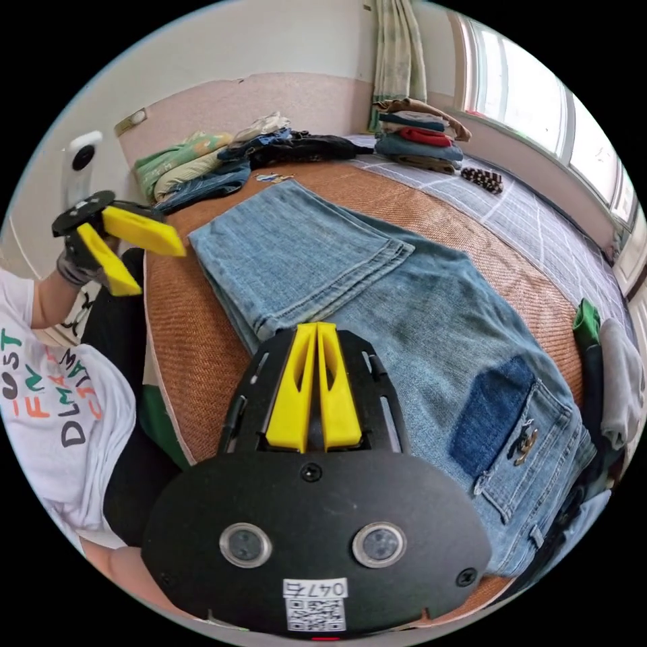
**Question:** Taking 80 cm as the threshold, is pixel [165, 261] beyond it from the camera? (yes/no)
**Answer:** No.

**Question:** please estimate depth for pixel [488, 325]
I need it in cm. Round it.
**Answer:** The depth is 23 cm.

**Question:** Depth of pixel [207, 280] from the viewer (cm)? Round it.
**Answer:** Looks like 36 cm.

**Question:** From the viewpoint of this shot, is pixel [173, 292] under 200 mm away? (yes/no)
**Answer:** No.

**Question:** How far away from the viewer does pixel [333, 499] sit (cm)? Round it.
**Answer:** Close to 4 cm.

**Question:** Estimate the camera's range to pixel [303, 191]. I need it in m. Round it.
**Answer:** The camera is 0.47 m from pixel [303, 191].

